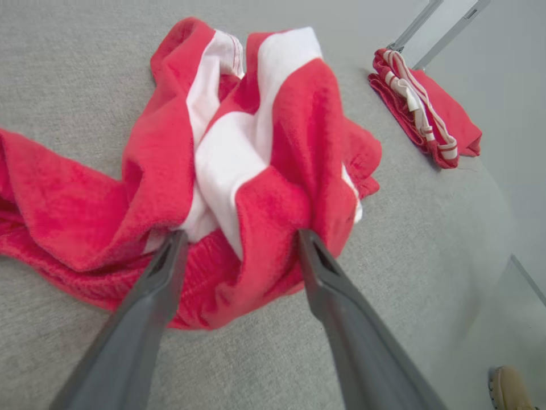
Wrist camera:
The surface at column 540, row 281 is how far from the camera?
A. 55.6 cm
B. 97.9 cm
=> B
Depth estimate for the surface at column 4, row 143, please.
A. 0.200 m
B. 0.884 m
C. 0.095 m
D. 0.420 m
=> C
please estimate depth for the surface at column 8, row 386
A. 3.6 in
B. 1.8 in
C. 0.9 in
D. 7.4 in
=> A
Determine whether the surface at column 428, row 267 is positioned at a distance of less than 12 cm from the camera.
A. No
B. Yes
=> A
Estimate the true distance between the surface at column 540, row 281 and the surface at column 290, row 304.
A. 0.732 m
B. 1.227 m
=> B
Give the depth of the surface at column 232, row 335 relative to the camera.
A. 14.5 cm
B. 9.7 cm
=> A
